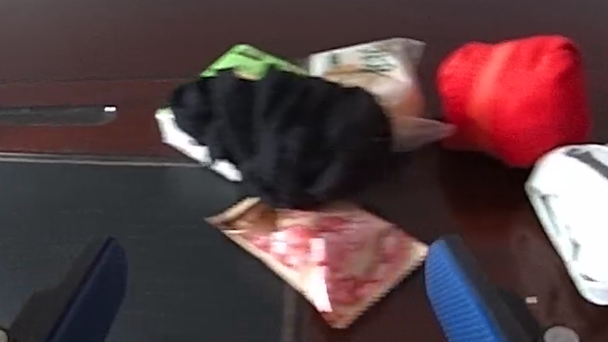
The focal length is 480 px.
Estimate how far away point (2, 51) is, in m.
0.370
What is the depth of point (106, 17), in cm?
38.9
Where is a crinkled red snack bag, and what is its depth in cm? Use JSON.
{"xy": [337, 254], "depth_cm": 18.0}
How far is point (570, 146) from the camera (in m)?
0.193
